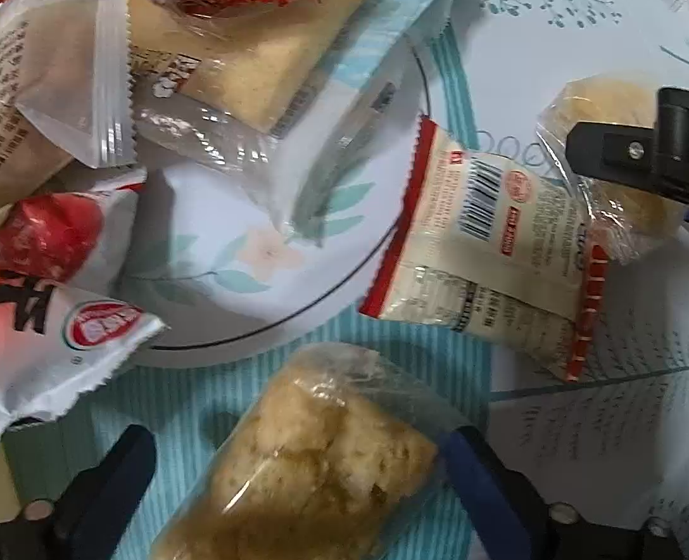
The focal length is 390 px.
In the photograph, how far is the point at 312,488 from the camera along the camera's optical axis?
0.080 meters

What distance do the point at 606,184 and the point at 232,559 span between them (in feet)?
0.457

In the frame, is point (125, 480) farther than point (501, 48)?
No

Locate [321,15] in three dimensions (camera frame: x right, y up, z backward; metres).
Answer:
(-0.004, 0.070, -0.086)

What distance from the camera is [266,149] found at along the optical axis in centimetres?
8.4

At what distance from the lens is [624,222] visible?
0.088 m

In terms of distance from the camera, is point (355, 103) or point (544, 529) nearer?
point (544, 529)

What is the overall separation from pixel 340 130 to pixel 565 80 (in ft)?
0.249

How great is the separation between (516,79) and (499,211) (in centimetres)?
4.3

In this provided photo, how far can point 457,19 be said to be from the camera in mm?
90

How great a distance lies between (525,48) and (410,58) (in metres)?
0.039

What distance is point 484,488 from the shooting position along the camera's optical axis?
7.6 centimetres

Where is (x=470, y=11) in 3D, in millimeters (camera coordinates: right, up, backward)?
(39, 80, -91)

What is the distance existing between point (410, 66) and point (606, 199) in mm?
63

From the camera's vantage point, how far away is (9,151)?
78 millimetres

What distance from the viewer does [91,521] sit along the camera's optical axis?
5.3 cm

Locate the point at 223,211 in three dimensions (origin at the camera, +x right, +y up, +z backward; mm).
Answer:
(-33, 19, -103)

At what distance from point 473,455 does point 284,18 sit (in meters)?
0.119

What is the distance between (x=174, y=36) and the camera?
0.086 m

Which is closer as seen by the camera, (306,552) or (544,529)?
(544,529)

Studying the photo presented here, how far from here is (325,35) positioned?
8.5 cm
